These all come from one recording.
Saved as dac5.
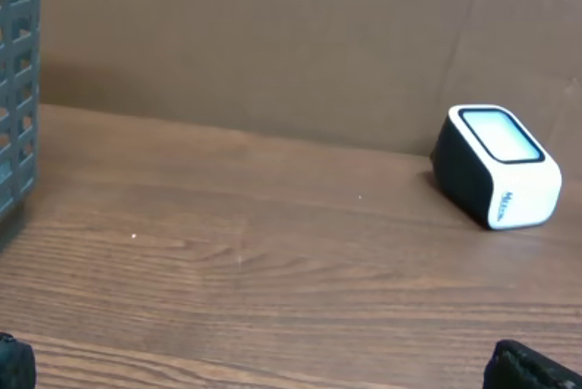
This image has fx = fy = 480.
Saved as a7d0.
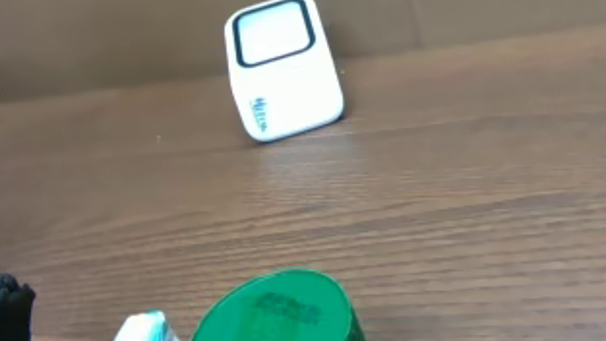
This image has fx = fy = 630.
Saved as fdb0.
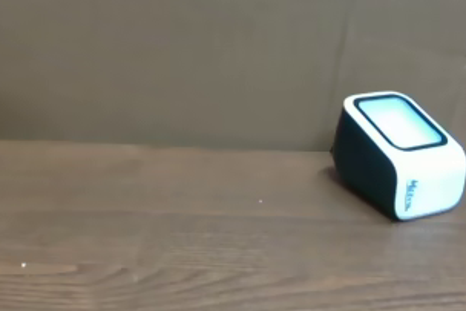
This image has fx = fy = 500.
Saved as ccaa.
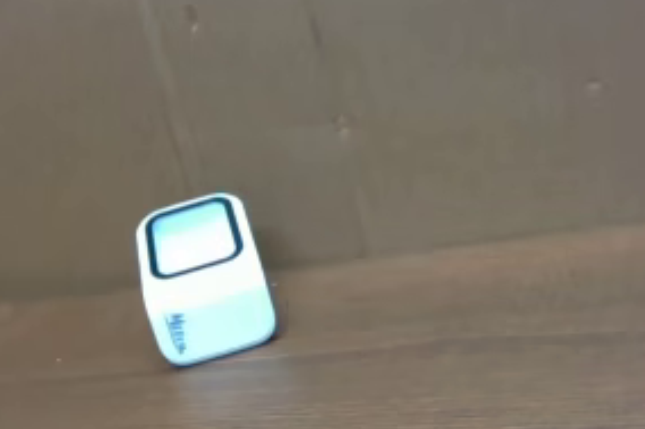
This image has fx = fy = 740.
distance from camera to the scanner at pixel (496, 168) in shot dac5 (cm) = 45.7
